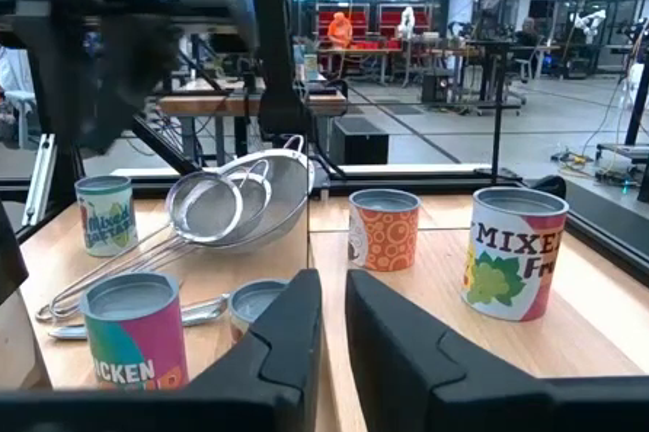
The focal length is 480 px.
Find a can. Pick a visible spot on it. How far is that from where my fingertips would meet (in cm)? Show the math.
Where the fingertips would meet: pixel (338, 296), depth ≈ 10.9 cm
Can: pixel (520, 214), depth ≈ 32.1 cm
Ahead = object depth − fingertip depth = 32.1 − 10.9 = 21.2 cm
Right of the fingertips ≈ 14.5 cm
Down from the fingertips ≈ -1.9 cm
Distance = √(ahead² + right² + down²) = √(21.2² + 14.5² + (-1.9)²) = 25.8 cm
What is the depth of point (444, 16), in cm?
477.1
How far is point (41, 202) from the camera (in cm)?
67.9
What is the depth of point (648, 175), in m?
3.509
